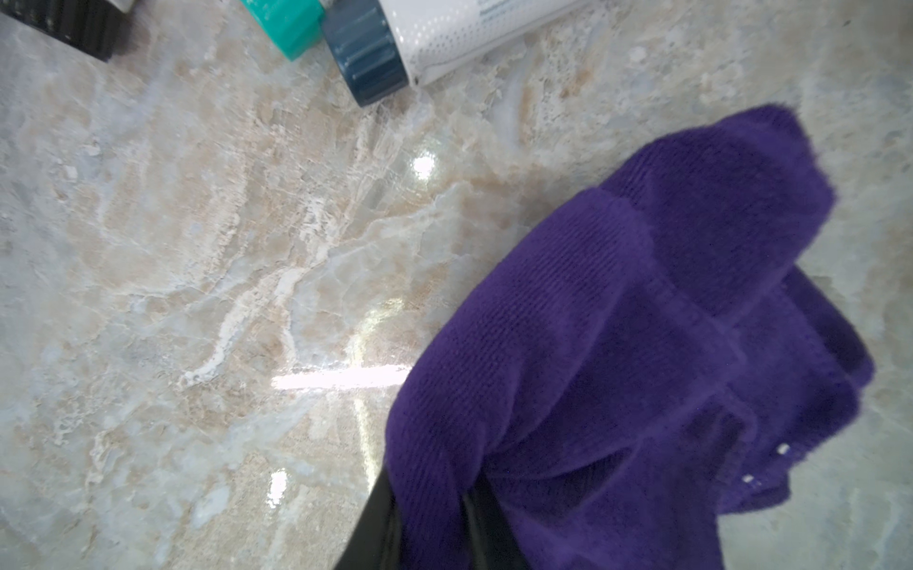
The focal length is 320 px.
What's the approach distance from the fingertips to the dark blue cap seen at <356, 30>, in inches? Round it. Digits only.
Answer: 2
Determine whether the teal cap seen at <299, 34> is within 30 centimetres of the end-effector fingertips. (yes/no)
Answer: Yes
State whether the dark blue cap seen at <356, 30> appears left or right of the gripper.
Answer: left
